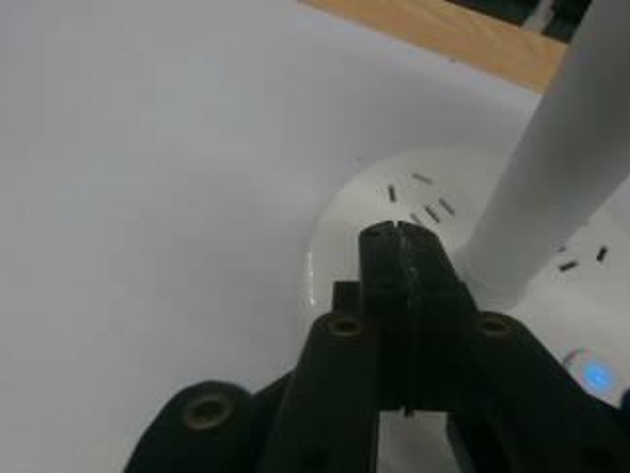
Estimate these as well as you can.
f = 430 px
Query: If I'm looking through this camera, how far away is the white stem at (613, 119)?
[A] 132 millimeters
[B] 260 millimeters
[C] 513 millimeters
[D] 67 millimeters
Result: D
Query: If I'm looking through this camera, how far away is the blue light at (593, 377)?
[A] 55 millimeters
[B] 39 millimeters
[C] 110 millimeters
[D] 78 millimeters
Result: C
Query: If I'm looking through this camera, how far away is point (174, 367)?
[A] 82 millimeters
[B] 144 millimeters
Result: B
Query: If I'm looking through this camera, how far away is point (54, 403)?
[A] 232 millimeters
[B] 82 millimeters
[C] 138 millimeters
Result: C
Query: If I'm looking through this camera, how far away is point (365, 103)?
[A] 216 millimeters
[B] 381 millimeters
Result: A
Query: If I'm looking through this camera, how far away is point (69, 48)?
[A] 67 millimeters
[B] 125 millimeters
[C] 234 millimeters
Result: C
